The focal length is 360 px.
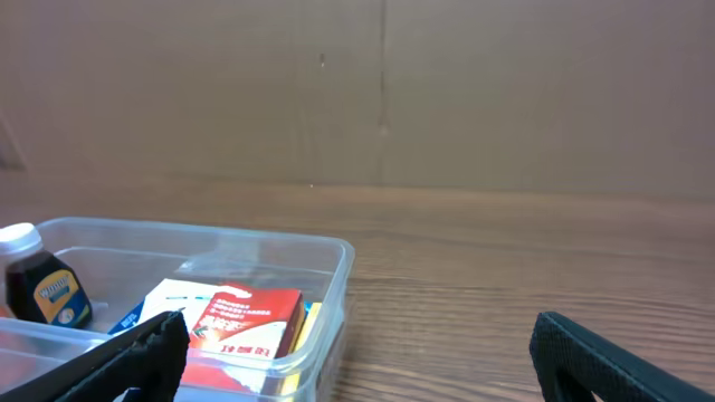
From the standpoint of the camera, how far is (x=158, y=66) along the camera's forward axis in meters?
0.651

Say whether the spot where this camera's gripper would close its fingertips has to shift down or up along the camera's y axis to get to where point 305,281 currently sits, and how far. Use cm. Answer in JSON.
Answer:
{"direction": "down", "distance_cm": 3.9}

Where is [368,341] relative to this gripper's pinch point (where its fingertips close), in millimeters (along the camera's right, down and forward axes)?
(13, 94, 235)

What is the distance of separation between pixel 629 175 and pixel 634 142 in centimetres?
5.3

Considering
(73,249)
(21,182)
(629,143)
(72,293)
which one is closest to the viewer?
(72,293)

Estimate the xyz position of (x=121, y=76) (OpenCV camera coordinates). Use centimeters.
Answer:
(-43.8, -23.2, 67.5)

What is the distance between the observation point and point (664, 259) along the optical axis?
415mm

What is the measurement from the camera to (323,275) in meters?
0.316

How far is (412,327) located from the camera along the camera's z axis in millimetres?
341

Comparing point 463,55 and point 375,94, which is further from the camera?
point 375,94

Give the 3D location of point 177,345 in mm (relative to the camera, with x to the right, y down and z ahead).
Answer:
(-45, 37, 91)

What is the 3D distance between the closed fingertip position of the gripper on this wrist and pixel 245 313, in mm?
205

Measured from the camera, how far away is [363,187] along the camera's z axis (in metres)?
0.651

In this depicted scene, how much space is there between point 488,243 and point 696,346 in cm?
20.9

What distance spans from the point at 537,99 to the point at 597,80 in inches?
3.13

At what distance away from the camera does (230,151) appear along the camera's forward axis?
2.253 ft

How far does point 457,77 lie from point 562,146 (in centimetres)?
19.5

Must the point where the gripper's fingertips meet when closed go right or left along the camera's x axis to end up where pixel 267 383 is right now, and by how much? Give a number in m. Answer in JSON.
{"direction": "left", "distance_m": 0.048}

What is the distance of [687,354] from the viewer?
0.299 meters

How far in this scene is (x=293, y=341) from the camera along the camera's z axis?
0.872 ft

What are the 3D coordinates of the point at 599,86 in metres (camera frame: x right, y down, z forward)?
(0.352, -0.162, 0.515)

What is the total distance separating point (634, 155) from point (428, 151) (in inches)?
12.00

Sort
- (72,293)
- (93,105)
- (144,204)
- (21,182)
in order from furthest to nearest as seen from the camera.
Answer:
(21,182) > (93,105) > (144,204) > (72,293)

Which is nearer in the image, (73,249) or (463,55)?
(73,249)

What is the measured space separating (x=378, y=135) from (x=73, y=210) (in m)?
0.540

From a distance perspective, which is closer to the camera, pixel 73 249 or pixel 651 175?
pixel 73 249

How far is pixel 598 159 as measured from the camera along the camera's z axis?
0.553 m
